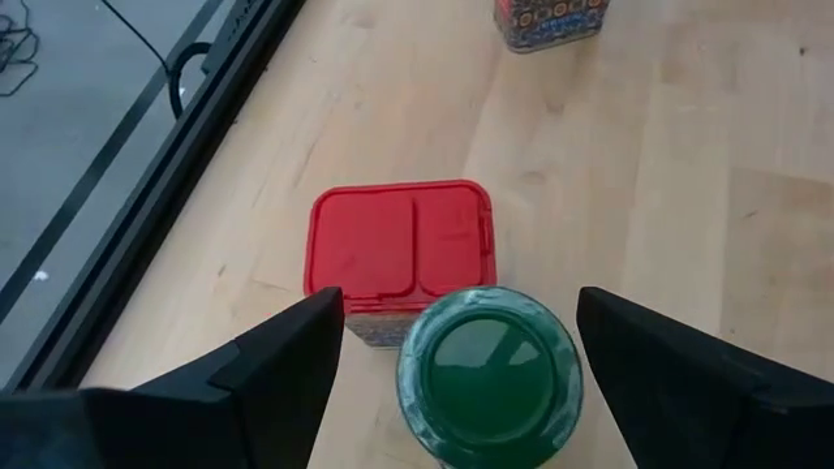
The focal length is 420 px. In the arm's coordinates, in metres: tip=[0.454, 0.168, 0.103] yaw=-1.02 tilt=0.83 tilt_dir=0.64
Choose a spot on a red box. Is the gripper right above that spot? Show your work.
Red box: pixel (396, 254)
Going straight down, the gripper lands at: (459, 312)
Error right in the picture ≈ -0.020 m
Error up in the picture ≈ 0.028 m
Picture right, in the arm's axes = (cos(yaw), sin(yaw)) = (cos(-1.02), sin(-1.02)) = (0.523, -0.852)
Picture up, in the arm's axes = (-sin(yaw), cos(yaw)) = (0.852, 0.523)
Move = error right × picture right + error up × picture up = -0.020 × (0.523, -0.852) + 0.028 × (0.852, 0.523) = (0.013, 0.032) m
New position = tip + move = (0.454, 0.168) + (0.013, 0.032) = (0.467, 0.200) m
Length of the move = √(0.013² + 0.032²) = 0.035 m
Lined up (within 0.02 m)? 0.035 ≥ 0.02, so no
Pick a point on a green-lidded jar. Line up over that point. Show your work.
Green-lidded jar: pixel (489, 375)
Going straight down, the gripper lands at: (459, 312)
Error right in the picture ≈ 0.006 m
Error up in the picture ≈ -0.017 m
Picture right, in the arm's axes = (cos(yaw), sin(yaw)) = (cos(-1.02), sin(-1.02)) = (0.523, -0.852)
Picture up, in the arm's axes = (-sin(yaw), cos(yaw)) = (0.852, 0.523)
Move = error right × picture right + error up × picture up = 0.006 × (0.523, -0.852) + (-0.017) × (0.852, 0.523) = (-0.011, -0.014) m
New position = tip + move = (0.454, 0.168) + (-0.011, -0.014) = (0.443, 0.154) m
Length of the move = √((-0.011)² + (-0.014)²) = 0.018 m
Lined up already (within 0.02 m)? 0.018 < 0.02, so yes
